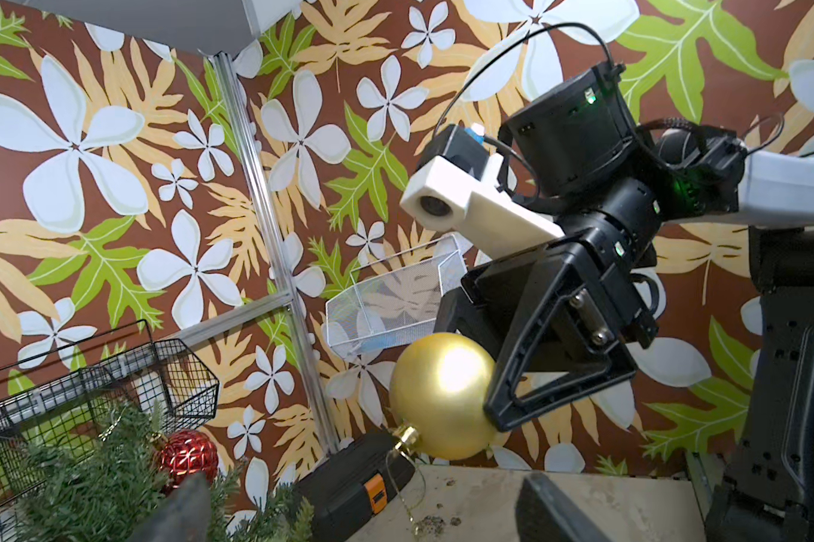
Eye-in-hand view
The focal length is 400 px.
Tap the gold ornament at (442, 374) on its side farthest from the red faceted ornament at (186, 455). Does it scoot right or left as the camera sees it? Left
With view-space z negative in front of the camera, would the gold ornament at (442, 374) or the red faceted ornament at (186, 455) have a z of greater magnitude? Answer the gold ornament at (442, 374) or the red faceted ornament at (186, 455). The red faceted ornament
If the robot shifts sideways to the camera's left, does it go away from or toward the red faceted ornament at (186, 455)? Toward
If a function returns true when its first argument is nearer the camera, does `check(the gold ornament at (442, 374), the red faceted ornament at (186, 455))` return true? Yes
